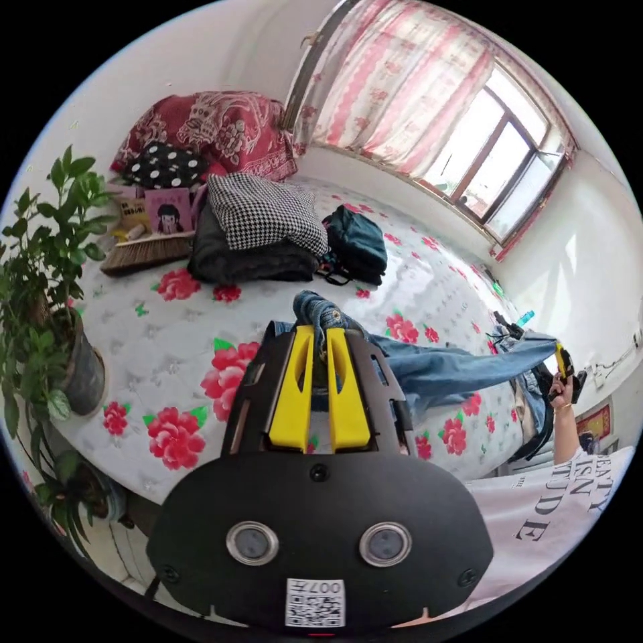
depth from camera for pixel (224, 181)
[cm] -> 42.2
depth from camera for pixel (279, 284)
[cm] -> 63.0
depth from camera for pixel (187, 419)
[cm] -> 32.4
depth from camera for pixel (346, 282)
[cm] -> 75.0
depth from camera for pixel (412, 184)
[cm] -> 139.8
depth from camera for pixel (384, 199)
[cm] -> 159.6
